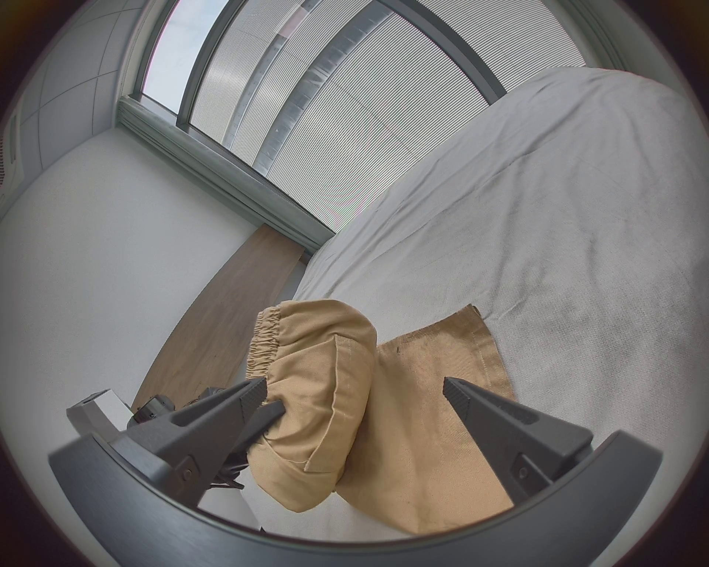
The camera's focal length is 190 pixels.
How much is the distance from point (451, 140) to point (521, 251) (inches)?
31.7 inches
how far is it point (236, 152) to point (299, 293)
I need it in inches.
47.2 inches
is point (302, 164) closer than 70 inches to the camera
Yes
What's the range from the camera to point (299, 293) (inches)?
43.4 inches
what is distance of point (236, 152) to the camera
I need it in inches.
44.6 inches
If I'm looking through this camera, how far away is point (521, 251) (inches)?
8.3 inches
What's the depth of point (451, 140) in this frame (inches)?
27.2 inches
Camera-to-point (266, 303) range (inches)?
43.6 inches
